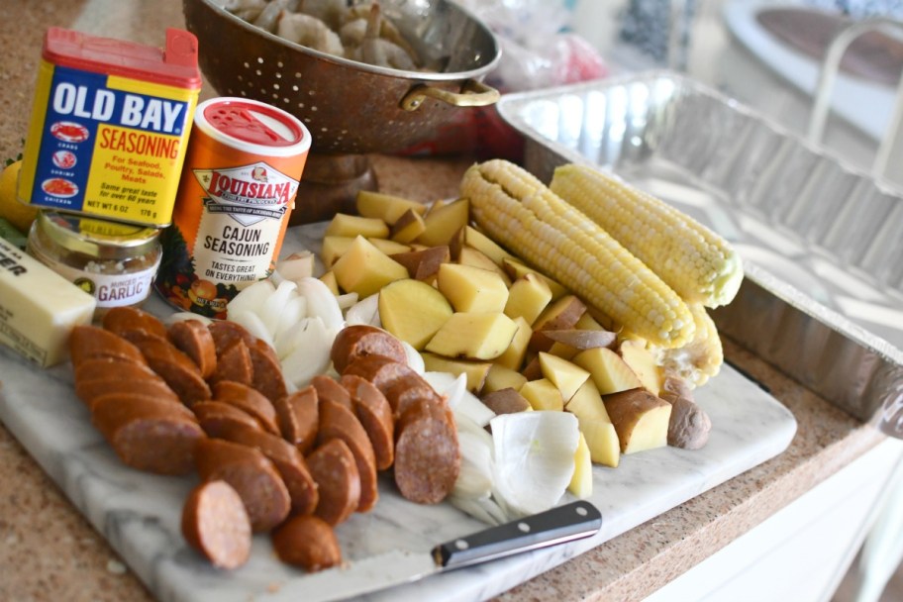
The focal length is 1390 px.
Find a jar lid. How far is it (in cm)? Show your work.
Location: (97, 236)
Endpoints: (37, 225), (156, 246)
Apparent span = √((156 − 37)² + (246 − 225)²) = 121 px
True span ≈ 6.2 cm
Distance from the camera = focal length × true span ÷ apparent span = 1390 × 6.2 ÷ 121 = 71.2 cm
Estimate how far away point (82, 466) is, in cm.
66.2
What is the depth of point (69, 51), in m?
0.68
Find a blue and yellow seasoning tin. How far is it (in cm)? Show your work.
Location: (111, 125)
Endpoints: (77, 212), (166, 30)
Apparent span = √((166 − 77)² + (212 − 30)²) = 203 px
True span ≈ 10.1 cm
Distance from the camera = focal length × true span ÷ apparent span = 1390 × 10.1 ÷ 203 = 69.2 cm
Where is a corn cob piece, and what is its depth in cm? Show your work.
Location: (574, 250)
Endpoints: (467, 171), (689, 338)
Apparent span = √((689 − 467)² + (338 − 171)²) = 278 px
True span ≈ 17.4 cm
Distance from the camera = focal length × true span ÷ apparent span = 1390 × 17.4 ÷ 278 = 87.0 cm
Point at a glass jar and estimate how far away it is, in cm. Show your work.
Location: (98, 256)
Endpoints: (31, 230), (153, 277)
Apparent span = √((153 − 31)² + (277 − 230)²) = 131 px
True span ≈ 6.8 cm
Distance from the camera = focal length × true span ÷ apparent span = 1390 × 6.8 ÷ 131 = 72.2 cm
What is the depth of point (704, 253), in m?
0.86
